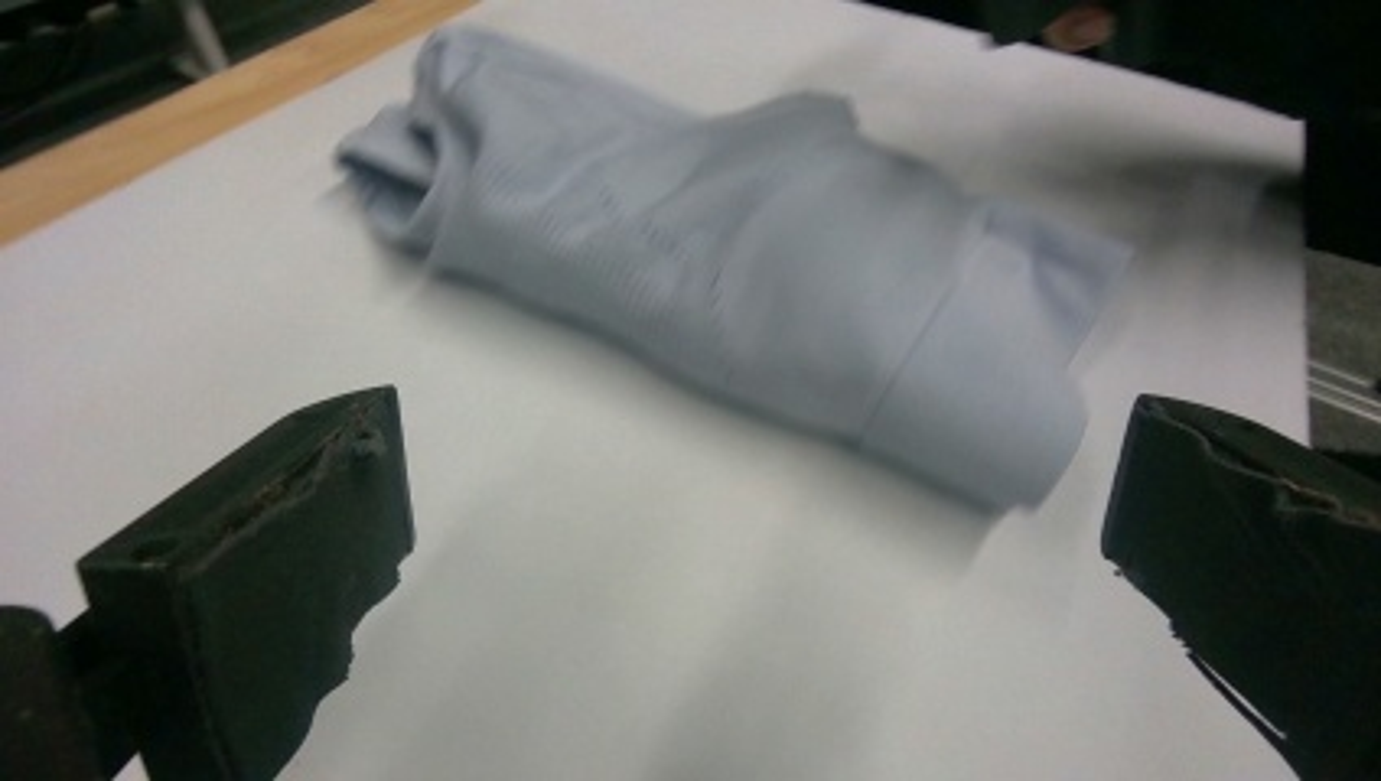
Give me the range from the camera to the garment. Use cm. 24.2 centimetres.
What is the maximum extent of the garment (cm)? 29.8 centimetres.
